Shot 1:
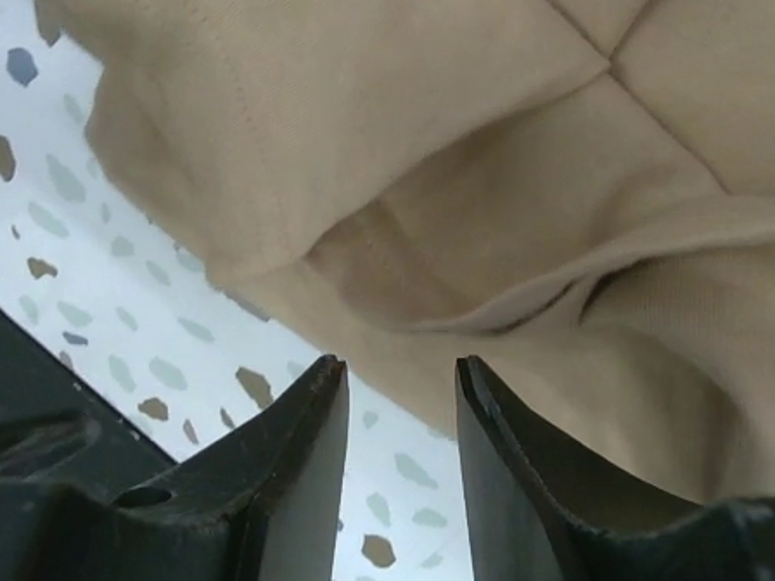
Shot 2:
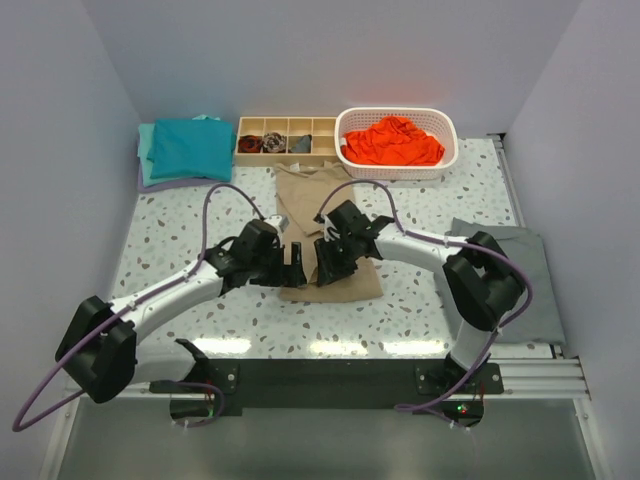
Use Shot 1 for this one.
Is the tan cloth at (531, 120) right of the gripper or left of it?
right
